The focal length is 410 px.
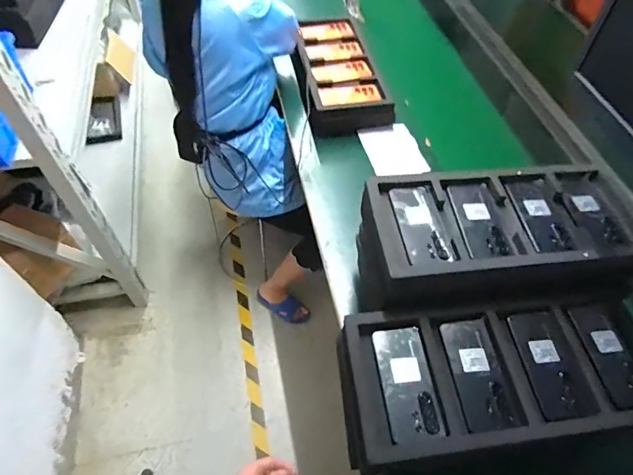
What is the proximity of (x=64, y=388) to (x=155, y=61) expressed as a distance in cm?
105.5

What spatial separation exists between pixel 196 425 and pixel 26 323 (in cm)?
60.1

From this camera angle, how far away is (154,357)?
1.589m

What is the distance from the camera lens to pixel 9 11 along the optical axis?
1.311 meters

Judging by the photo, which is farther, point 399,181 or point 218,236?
point 218,236

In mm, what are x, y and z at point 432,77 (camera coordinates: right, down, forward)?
(503, -690, 1789)

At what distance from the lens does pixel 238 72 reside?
1.099 metres

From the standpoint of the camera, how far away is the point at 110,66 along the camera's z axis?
2.256 metres

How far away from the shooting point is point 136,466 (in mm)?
1304

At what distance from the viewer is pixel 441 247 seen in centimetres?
68.1

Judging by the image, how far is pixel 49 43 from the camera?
1558 mm

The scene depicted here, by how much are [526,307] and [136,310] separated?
149.3cm

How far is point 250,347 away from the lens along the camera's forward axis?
157.1 centimetres

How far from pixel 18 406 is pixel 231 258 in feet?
2.970

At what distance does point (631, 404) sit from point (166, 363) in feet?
4.770

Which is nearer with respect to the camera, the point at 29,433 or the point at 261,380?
the point at 29,433

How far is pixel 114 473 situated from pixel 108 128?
5.082 feet

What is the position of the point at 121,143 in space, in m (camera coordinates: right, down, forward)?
(-0.942, -0.454, 2.093)

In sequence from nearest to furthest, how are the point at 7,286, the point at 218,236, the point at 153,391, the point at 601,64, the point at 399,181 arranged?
the point at 601,64 < the point at 399,181 < the point at 7,286 < the point at 153,391 < the point at 218,236

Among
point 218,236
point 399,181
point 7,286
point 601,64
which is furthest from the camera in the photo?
point 218,236

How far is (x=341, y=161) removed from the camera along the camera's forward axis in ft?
3.903

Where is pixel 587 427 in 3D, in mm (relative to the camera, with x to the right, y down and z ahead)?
(396, 277, 566)

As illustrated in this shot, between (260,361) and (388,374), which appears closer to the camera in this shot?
(388,374)
